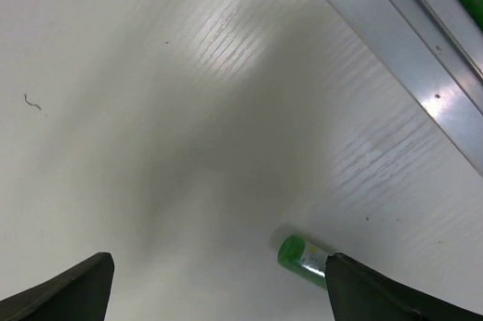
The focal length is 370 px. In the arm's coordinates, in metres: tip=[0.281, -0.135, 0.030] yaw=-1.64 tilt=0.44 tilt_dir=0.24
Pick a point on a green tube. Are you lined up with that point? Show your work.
Green tube: at (302, 257)
Where the gripper would land: (231, 210)
Offset right in the picture ≈ 0.039 m
Offset up in the picture ≈ -0.021 m
Picture right, in the arm's axes = (cos(yaw), sin(yaw)) = (cos(-1.64), sin(-1.64)) = (-0.069, -0.998)
Picture up, in the arm's axes = (-sin(yaw), cos(yaw)) = (0.998, -0.069)
Move = offset right × picture right + offset up × picture up = 0.039 × (-0.069, -0.998) + (-0.021) × (0.998, -0.069) = (-0.024, -0.037) m
Goal = tip + move = (0.281, -0.135) + (-0.024, -0.037) = (0.257, -0.172) m
Distance to move = √((-0.024)² + (-0.037)²) = 0.044 m
Lined up (within 0.02 m)? 0.044 ≥ 0.02, so no
